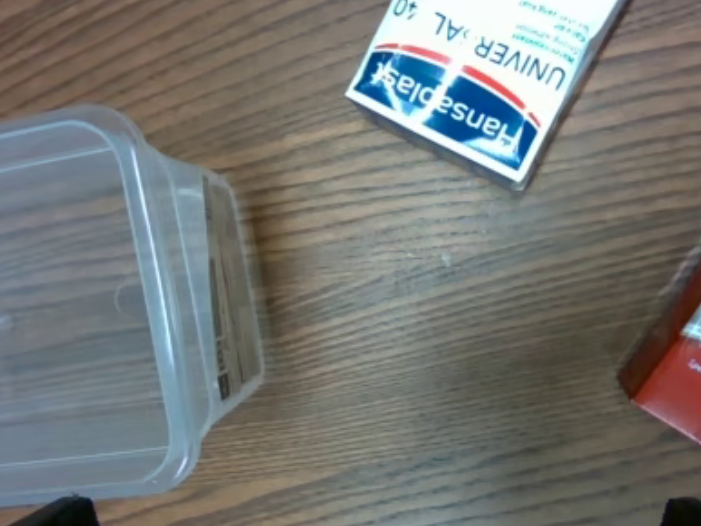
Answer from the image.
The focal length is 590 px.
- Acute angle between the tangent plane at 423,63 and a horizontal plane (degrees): 1°
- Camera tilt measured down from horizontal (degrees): 76°
